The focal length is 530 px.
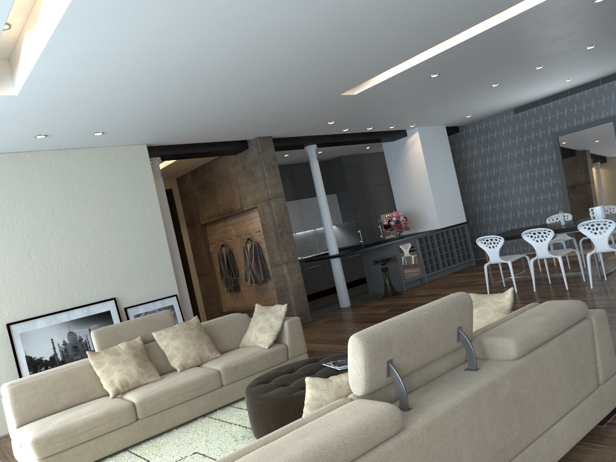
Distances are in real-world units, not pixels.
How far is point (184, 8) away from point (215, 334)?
3188mm

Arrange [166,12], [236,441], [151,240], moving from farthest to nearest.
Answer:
[151,240]
[236,441]
[166,12]

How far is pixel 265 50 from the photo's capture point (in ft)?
14.9

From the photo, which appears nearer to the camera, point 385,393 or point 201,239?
point 385,393

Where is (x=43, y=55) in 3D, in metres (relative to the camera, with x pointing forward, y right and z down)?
(3.73, -1.85, -1.22)

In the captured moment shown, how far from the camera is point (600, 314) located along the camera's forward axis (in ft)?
10.0

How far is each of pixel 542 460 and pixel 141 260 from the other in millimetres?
5365

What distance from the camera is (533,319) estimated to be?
277cm

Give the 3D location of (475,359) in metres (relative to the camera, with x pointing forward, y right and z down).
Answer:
(2.49, 0.78, 0.60)

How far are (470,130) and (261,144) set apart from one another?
565cm

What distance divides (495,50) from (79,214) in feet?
17.2

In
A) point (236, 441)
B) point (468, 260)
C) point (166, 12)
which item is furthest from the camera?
point (468, 260)

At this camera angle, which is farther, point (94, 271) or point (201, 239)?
point (201, 239)

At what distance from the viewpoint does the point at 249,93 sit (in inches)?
226

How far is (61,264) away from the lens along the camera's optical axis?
615 centimetres

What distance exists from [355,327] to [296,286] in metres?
1.30

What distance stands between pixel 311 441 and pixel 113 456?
2998 mm

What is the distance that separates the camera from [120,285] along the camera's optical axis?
653 centimetres

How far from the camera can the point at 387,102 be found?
7690mm

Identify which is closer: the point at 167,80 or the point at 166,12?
the point at 166,12

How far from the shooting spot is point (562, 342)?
9.03 feet

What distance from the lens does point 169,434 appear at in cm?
440

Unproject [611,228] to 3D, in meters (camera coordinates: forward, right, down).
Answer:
(6.20, 3.53, -0.02)
